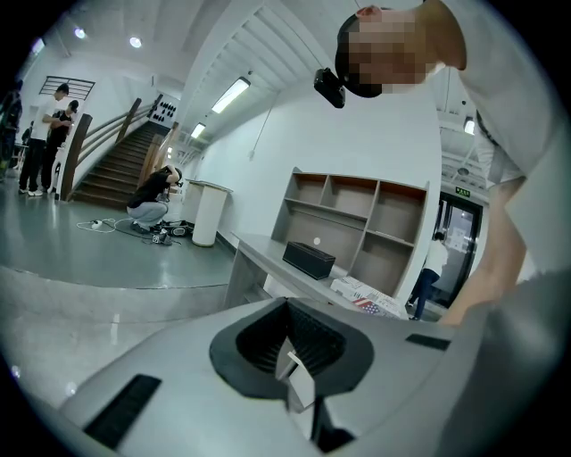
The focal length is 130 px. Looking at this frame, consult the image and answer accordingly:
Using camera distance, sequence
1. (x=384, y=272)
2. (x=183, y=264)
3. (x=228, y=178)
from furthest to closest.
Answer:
(x=228, y=178), (x=183, y=264), (x=384, y=272)

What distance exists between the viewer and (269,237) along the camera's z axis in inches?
42.99

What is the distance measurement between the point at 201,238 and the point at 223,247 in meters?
0.34

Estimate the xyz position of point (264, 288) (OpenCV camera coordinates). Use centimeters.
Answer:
(-19.2, 56.9, 121.0)

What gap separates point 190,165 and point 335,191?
20.350 ft

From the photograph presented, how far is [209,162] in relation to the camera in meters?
3.28

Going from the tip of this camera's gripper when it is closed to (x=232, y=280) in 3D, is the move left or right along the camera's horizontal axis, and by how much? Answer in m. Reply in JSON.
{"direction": "left", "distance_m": 0.378}

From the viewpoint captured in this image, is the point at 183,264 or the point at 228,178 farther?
the point at 228,178

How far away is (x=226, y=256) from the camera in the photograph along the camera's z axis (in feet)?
4.98

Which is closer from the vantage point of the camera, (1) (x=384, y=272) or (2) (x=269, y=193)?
(1) (x=384, y=272)

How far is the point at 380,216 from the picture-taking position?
0.69 meters

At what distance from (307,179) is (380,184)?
556 millimetres

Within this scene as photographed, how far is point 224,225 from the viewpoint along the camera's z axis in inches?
77.55

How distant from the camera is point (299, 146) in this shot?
1188 mm

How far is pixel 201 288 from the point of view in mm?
828

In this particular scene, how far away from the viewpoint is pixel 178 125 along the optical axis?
3002 mm

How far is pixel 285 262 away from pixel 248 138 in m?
2.17

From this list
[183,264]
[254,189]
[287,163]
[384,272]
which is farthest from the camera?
[254,189]

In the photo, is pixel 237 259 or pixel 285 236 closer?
pixel 237 259

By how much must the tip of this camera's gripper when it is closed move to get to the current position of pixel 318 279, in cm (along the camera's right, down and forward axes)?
(12.9, 15.6, 41.6)

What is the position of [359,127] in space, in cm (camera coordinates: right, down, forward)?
(57.7, -79.3, 81.8)

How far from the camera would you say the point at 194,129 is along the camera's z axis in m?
2.86

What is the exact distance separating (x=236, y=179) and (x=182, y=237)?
3.737 ft

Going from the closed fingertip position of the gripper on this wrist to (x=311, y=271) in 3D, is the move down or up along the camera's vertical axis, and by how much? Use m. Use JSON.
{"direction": "down", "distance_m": 0.124}

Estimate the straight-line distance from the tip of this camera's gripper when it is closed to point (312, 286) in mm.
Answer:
389

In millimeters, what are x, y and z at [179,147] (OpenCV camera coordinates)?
(-4095, -3183, 3982)

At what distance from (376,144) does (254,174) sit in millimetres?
1344
